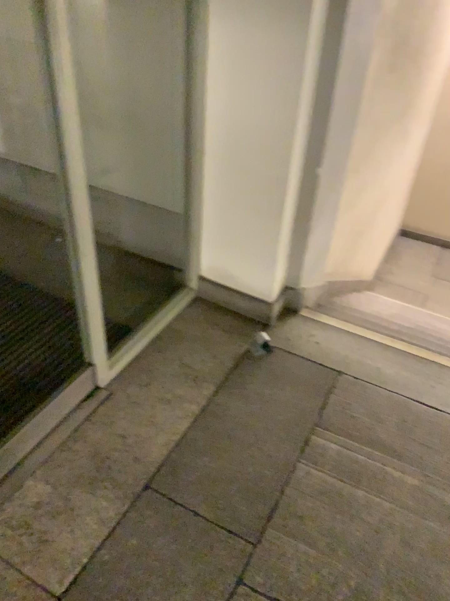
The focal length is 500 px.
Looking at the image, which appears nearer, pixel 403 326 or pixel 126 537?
pixel 126 537

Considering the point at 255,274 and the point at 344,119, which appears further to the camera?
the point at 255,274

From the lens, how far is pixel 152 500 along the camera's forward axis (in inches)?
56.7

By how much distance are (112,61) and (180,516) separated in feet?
5.72

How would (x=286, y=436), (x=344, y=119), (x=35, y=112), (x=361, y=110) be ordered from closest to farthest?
(x=286, y=436), (x=344, y=119), (x=361, y=110), (x=35, y=112)

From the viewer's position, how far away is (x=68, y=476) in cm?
148

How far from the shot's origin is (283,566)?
131cm

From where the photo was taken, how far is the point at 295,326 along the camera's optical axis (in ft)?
6.91

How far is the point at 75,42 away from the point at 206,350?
1.39 m

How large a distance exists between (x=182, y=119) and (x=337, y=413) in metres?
1.29

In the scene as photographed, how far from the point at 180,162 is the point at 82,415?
111 centimetres

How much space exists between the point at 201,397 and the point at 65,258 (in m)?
1.11

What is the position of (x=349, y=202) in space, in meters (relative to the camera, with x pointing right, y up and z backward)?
(0.68, 0.50, -2.72)

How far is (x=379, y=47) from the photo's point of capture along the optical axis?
1878mm

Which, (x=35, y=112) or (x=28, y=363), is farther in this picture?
(x=35, y=112)

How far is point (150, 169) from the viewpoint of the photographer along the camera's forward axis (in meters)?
2.25

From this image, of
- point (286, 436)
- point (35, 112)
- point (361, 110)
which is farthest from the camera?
point (35, 112)

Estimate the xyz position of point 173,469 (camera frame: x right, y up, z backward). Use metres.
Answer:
(-0.15, -0.53, -1.52)

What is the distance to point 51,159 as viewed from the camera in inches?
101

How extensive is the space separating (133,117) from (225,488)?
1.54 meters

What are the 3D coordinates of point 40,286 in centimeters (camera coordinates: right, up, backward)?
(-84, 3, -227)

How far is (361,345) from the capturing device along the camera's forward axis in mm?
2051

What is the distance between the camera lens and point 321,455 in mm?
1604
